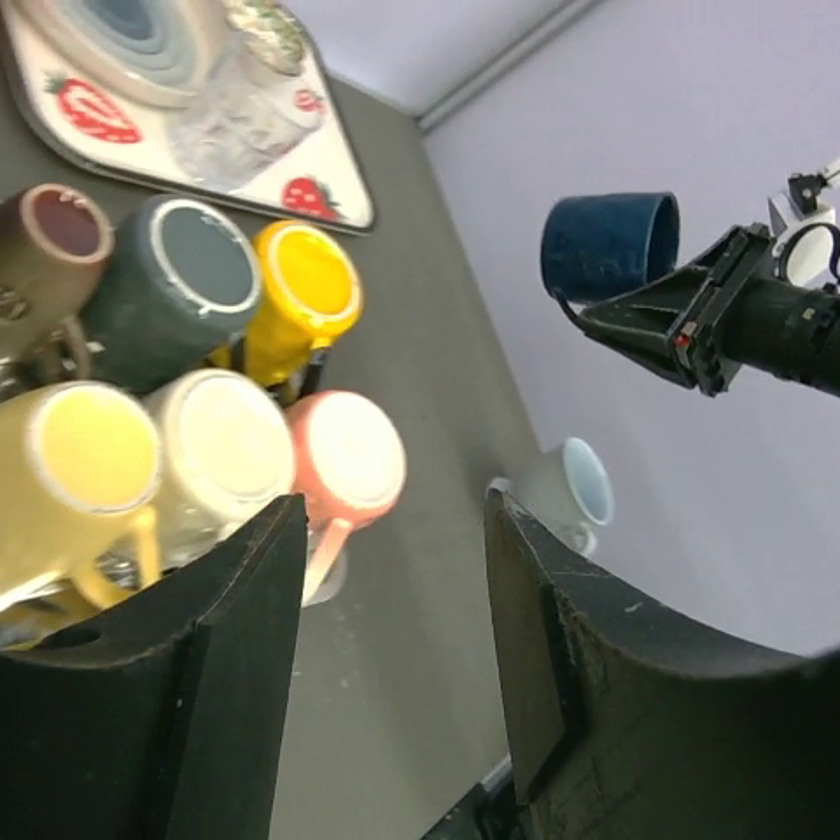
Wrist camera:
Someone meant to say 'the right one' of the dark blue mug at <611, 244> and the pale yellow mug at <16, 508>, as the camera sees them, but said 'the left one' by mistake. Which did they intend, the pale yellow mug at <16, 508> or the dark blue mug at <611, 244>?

the dark blue mug

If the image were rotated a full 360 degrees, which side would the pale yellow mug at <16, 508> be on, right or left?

left

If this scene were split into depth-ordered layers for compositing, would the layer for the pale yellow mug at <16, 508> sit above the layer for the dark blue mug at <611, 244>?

yes

